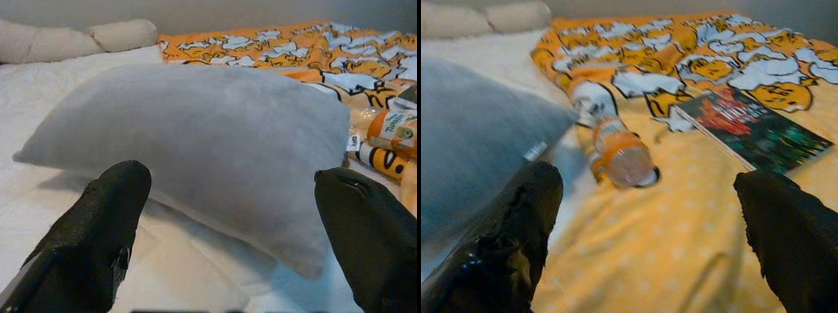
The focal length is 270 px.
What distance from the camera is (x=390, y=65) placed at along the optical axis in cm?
73.5

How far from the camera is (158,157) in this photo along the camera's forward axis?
0.27m

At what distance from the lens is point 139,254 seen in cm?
31.4

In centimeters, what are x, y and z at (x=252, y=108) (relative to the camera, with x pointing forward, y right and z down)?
(27.8, 4.2, -5.2)

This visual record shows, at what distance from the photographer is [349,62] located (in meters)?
0.78

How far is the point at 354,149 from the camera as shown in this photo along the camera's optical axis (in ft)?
1.06

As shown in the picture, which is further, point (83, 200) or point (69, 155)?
point (69, 155)

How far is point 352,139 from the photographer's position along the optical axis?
331 millimetres

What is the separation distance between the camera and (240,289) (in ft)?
0.95

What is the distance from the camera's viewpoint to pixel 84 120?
32.5 centimetres

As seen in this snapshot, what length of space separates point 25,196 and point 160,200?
0.25 meters

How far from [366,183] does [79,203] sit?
0.08m

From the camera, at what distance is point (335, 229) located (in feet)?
0.28

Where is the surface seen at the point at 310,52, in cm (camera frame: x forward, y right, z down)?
(84.7, 31.3, -33.7)

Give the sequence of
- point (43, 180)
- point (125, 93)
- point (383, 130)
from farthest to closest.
point (43, 180) > point (383, 130) > point (125, 93)

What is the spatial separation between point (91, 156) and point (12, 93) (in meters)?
0.69

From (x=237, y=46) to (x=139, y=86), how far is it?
2.577 feet

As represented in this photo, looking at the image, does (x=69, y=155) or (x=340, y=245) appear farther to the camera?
(x=69, y=155)

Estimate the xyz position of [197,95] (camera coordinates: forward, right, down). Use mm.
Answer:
(292, -16, -68)

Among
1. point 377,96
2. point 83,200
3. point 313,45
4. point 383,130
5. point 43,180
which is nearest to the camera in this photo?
point 83,200

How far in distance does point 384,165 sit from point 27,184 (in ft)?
1.77

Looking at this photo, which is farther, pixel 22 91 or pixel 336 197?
pixel 22 91

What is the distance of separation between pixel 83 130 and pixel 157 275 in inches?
7.60
